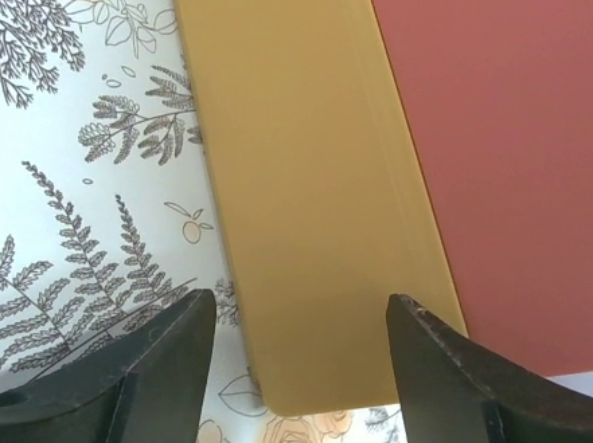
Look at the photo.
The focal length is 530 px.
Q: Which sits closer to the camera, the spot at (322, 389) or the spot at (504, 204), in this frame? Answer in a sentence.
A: That would be the spot at (504, 204).
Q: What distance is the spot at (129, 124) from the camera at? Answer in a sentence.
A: I'd estimate 172 mm.
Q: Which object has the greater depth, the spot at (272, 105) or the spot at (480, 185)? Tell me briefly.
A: the spot at (272, 105)
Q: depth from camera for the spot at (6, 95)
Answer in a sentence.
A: I'd estimate 138 mm.
